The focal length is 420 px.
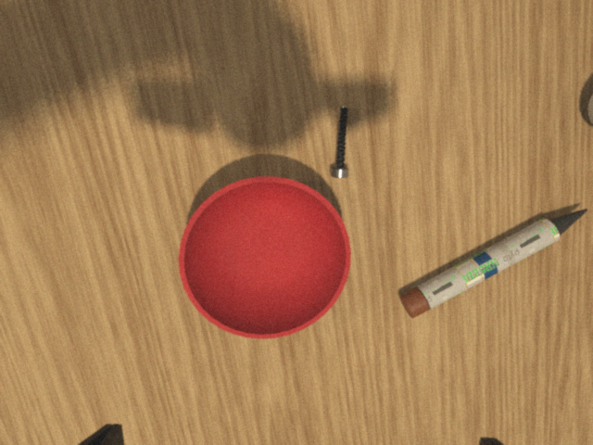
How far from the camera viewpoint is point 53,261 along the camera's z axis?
0.26 meters

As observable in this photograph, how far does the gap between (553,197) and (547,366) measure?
0.14 metres

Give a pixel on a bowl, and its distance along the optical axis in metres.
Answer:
(264, 258), 0.271 metres

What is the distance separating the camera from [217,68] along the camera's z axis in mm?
241

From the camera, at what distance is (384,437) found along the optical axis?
0.33 meters

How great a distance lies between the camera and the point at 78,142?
24.2 cm

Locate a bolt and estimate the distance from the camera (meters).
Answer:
(341, 146), 0.255 meters

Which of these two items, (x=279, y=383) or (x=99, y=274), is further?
(x=279, y=383)

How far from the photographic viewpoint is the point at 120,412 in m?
0.29

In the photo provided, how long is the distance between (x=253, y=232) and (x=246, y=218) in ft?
0.03

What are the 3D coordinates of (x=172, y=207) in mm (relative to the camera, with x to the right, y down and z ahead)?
(-76, -9, 259)

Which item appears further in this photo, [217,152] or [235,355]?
[235,355]

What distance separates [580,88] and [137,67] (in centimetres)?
27.7

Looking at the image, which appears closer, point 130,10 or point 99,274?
point 130,10

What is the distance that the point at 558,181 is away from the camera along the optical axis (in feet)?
0.94

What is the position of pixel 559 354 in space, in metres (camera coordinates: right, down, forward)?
(0.205, 0.103, 0.327)

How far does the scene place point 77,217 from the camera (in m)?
0.25

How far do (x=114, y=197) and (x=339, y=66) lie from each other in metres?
0.16

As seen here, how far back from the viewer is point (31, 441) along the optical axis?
0.29 metres

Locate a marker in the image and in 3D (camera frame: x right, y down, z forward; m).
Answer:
[486,263], at (0.127, 0.027, 0.279)
